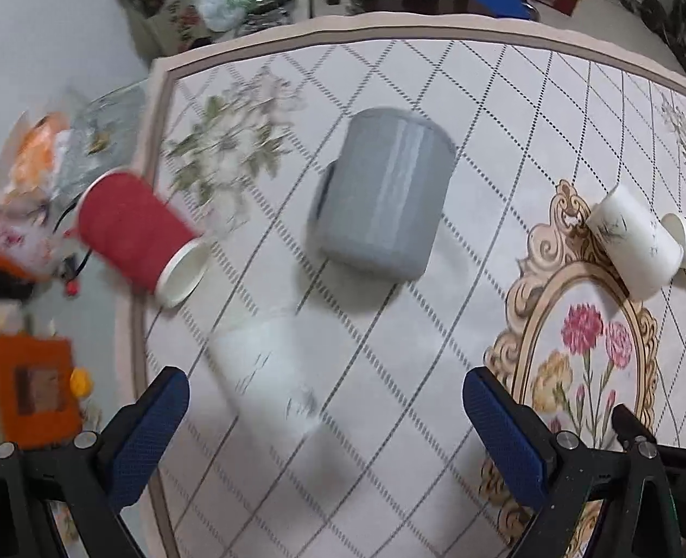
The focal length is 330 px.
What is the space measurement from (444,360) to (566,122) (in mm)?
279

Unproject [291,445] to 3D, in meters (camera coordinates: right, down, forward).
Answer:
(-0.041, 0.139, 0.250)

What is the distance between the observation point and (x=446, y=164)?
21.5 cm

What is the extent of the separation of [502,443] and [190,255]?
0.237 m

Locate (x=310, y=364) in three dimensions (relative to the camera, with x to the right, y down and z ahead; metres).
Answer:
(-0.025, 0.068, 0.259)

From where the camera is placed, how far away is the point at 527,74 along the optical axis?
0.279 metres

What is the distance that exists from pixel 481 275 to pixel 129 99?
450 mm

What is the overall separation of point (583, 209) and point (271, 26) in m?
0.851

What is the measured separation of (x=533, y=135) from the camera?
268 millimetres

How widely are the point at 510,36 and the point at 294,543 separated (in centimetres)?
59.4

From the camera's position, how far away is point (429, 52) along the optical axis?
292 mm

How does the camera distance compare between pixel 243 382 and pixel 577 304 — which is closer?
pixel 243 382

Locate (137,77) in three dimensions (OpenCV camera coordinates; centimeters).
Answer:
(-50.2, -49.7, 59.3)

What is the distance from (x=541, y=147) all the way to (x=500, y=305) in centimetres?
16.3

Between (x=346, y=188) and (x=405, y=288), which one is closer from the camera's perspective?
(x=346, y=188)

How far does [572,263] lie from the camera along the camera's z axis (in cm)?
24.8

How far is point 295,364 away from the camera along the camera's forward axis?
0.708 feet

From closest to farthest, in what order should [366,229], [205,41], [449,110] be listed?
[366,229]
[449,110]
[205,41]

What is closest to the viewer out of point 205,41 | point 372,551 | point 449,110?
point 372,551

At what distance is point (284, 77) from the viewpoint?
0.995 feet

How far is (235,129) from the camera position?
29.8cm

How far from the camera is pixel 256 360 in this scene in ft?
0.661

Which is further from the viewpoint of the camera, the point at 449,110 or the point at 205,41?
the point at 205,41
